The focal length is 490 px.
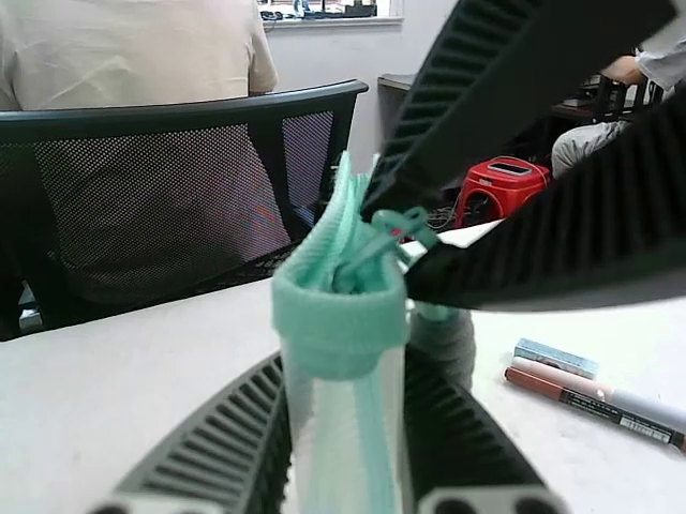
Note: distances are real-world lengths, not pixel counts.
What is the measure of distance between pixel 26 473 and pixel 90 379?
6.6 cm

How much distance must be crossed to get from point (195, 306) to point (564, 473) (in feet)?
0.875

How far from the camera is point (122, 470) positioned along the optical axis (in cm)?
26.8

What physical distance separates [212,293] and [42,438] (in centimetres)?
14.7

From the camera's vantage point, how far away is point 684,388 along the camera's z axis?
30.2 cm

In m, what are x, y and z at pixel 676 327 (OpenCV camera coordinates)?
(0.246, 0.054, 0.348)

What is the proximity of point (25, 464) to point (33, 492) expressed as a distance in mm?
20

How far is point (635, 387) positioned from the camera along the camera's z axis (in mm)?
304

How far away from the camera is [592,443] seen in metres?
0.274

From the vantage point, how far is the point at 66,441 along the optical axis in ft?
0.931

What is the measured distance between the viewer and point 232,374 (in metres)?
0.321

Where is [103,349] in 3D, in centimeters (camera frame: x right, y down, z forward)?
(-16.0, 6.9, 34.2)

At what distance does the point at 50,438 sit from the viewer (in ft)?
0.937

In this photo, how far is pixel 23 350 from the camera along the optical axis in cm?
34.3

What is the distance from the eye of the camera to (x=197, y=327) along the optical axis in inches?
14.08

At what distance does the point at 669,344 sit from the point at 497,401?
0.136 m

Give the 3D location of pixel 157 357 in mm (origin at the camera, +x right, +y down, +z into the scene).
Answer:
(-120, 73, 334)

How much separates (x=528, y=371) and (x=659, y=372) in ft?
0.281
